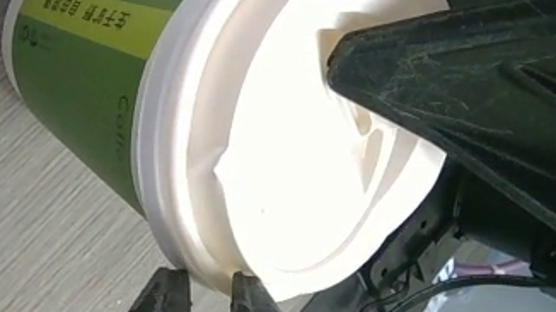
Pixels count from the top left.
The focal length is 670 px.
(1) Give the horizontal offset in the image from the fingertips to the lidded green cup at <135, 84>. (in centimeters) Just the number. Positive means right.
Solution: -1.4
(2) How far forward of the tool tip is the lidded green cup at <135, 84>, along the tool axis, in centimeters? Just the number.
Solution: 2.7
